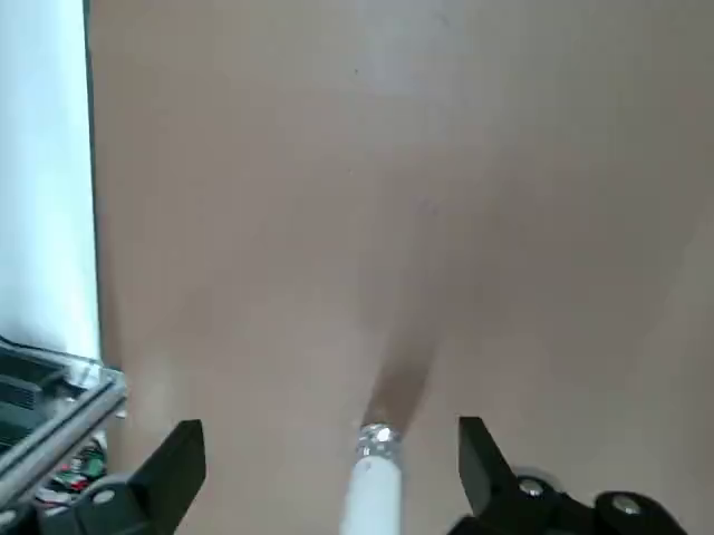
depth check: the spot at pixel (198, 429) beyond the spot at pixel (187, 109)? Reply YES or NO. NO
Estimate the real-world distance between the spot at pixel (98, 21) and the white lid at (368, 503). Use cm. 59.5 cm
How far is the spot at pixel (98, 21) from where the picture was taken, in cm? 46.8 cm
Does the white lid at (368, 503) or the spot at pixel (230, 222) sit farther from the camera? the spot at pixel (230, 222)
